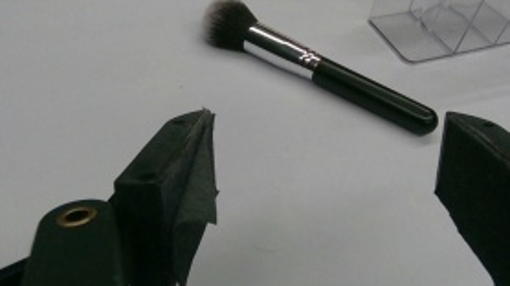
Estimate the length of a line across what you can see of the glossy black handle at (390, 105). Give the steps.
Physical span ≈ 7.9 cm
Edge pixels: (315, 68), (435, 127)
Span in pixels = sqrt((435 - 315)^2 + (127 - 68)^2) = 134 px
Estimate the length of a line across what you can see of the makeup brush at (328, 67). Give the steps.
Physical span ≈ 15.5 cm
Edge pixels: (207, 14), (435, 114)
Span in pixels = sqrt((435 - 207)^2 + (114 - 14)^2) = 249 px
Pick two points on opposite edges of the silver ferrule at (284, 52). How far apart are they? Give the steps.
Physical span ≈ 4.8 cm
Edge pixels: (248, 34), (314, 67)
Span in pixels = sqrt((314 - 248)^2 + (67 - 34)^2) = 74 px
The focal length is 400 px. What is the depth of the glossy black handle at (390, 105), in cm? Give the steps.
Distance from the camera = focal length * physical span / span in pixels = 400 * 7.9 / 134 = 23.6 cm
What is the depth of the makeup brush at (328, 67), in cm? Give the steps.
Distance from the camera = focal length * physical span / span in pixels = 400 * 15.5 / 249 = 24.9 cm
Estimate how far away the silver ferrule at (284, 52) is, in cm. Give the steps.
Distance from the camera = focal length * physical span / span in pixels = 400 * 4.8 / 74 = 25.9 cm
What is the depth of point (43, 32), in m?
0.254
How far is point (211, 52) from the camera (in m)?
0.264
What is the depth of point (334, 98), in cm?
25.0
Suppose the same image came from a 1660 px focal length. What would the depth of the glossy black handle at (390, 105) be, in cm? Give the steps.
Distance from the camera = focal length * physical span / span in pixels = 1660 * 7.9 / 134 = 97.9 cm
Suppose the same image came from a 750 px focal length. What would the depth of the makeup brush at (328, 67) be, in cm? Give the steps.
Distance from the camera = focal length * physical span / span in pixels = 750 * 15.5 / 249 = 46.7 cm
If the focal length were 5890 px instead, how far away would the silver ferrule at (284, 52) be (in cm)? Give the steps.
Distance from the camera = focal length * physical span / span in pixels = 5890 * 4.8 / 74 = 382.1 cm
